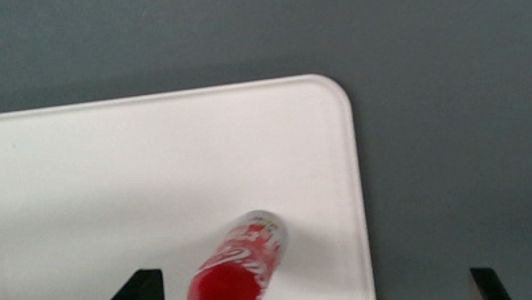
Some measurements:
Query: How much should the hand move in the plane perpendicular to the gripper's axis to point right at the coke bottle? Round it.
Result: Left: 0.07 metres, then down: 0.09 metres.
Query: Which way to the tray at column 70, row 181 from the tool tip, left or right?
Result: Left.
Query: How far should the end effector advance along its axis to be level with the coke bottle? Round it.
Result: 0.16 metres.
